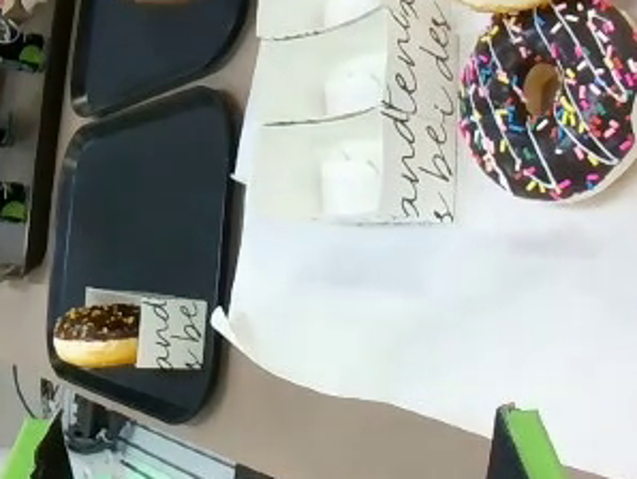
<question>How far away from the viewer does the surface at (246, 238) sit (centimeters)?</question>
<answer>Approximately 50.2 cm.</answer>
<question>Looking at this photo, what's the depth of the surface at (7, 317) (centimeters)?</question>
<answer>The depth is 93.3 cm.</answer>
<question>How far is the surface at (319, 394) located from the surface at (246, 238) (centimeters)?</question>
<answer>They're about 11.1 cm apart.</answer>
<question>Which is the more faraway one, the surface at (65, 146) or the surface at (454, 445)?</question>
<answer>the surface at (65, 146)</answer>
